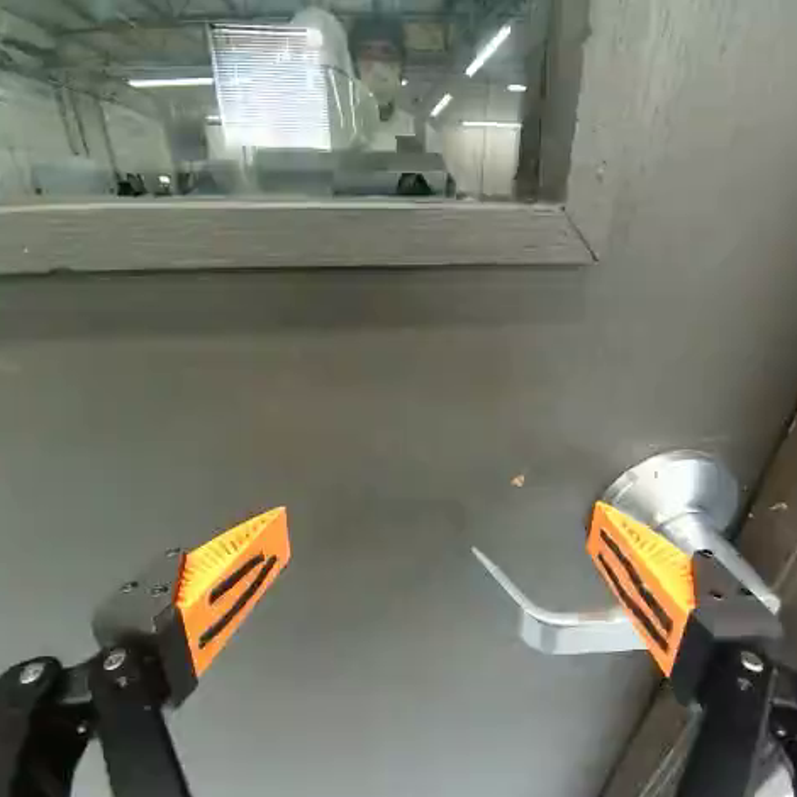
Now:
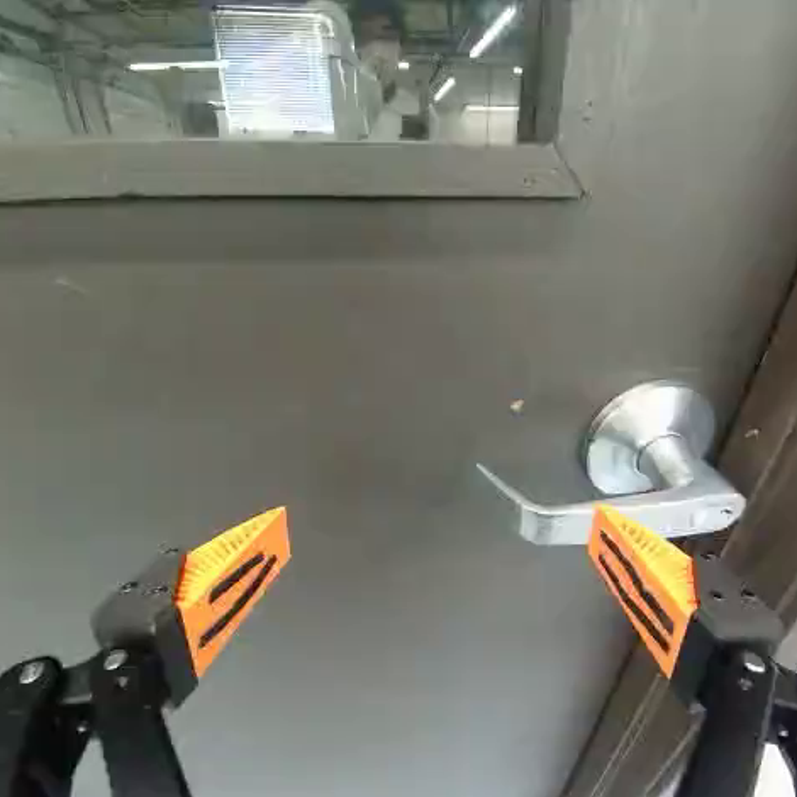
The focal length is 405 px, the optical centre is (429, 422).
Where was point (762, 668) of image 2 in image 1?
on the gripper
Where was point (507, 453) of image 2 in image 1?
[510, 529]
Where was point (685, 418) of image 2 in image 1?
[707, 493]
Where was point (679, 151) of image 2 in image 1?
[703, 211]
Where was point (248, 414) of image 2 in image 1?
[217, 496]
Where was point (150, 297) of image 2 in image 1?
[101, 375]
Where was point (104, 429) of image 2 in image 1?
[55, 514]
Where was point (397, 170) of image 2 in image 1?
[383, 237]
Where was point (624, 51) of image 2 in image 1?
[644, 103]
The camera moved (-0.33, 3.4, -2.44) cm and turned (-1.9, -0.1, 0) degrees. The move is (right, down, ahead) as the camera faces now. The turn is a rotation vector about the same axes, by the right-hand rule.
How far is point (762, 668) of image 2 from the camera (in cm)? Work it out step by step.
Same point in image 1: it moves with the camera, so can't triangulate
Depth ≈ 10.1 cm
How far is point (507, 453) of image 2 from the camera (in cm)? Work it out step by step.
Same point in image 1: (510, 529)
Lens distortion: small
Without the rotation = (510, 529) rotated by (1.9, 0.1, 0) degrees = (510, 515)
Disparity in y = 515 − 453 = 62 px
Pixels from centre = 515 − 422 = 93 px
Depth = (focal length × move down − pixels from centre × move ahead) ÷ disparity = (405 × 3.4 − 93 × (-2.44)) ÷ 62 = (1377 − (-226.92)) ÷ 62 = 1603.92 ÷ 62 = 25.9 cm
